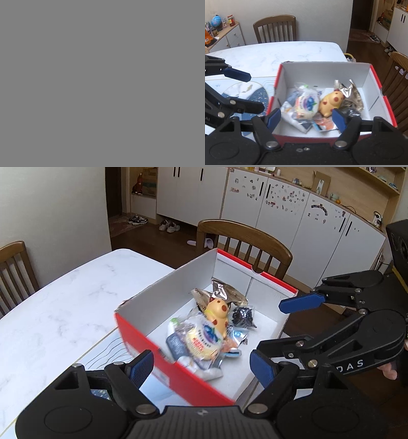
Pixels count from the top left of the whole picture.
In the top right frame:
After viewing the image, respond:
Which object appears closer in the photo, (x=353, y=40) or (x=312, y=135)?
(x=312, y=135)

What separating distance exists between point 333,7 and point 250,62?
999 mm

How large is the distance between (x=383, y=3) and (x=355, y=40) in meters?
1.345

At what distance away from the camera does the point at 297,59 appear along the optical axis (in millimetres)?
526

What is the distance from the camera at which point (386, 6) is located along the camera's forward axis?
1795 millimetres

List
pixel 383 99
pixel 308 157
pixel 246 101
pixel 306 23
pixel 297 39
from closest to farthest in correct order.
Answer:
pixel 308 157, pixel 246 101, pixel 383 99, pixel 306 23, pixel 297 39

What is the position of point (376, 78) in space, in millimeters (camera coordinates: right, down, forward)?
(195, -12, 284)

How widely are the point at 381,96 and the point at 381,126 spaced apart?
0.224 metres

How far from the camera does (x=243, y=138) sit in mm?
55

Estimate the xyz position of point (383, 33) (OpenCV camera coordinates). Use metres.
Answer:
(1.739, -1.104, 2.059)

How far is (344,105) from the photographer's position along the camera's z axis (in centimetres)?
30.9

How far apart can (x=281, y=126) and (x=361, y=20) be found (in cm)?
310.5

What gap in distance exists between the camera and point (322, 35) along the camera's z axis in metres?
1.264

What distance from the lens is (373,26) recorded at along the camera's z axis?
238.1cm

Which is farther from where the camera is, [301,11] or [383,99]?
[301,11]

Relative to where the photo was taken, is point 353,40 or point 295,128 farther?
point 353,40

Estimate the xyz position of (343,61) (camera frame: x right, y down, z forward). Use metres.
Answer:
(0.171, -0.097, 0.511)

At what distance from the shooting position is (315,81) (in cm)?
38.4

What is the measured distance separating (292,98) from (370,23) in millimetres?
3169

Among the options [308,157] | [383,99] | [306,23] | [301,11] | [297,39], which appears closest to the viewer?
[308,157]

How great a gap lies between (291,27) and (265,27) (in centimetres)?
28.7

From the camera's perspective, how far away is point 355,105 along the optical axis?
296mm

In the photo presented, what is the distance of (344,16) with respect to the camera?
1078 mm
